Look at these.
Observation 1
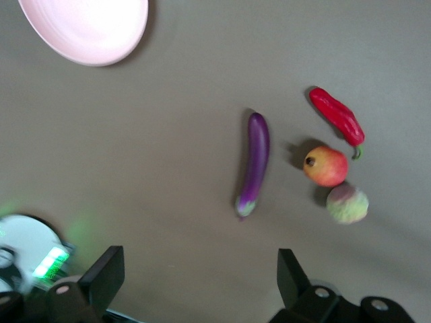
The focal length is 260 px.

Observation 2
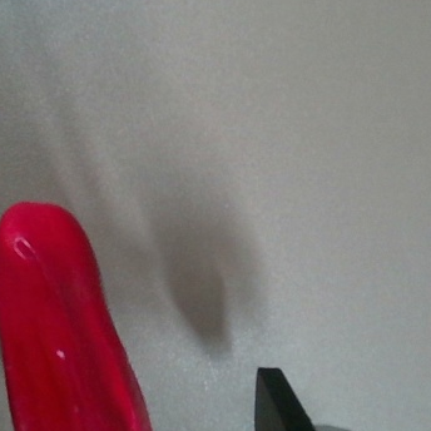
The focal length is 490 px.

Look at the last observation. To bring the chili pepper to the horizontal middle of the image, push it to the right.
